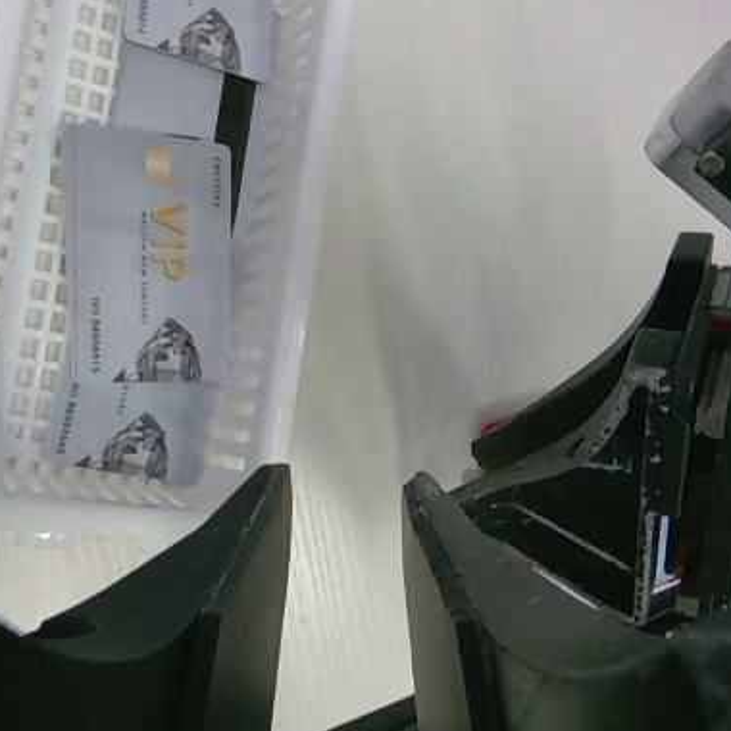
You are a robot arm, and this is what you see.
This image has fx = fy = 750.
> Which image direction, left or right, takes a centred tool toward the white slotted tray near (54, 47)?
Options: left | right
left
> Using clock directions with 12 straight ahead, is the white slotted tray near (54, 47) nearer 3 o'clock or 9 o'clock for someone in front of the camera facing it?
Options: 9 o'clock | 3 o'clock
3 o'clock
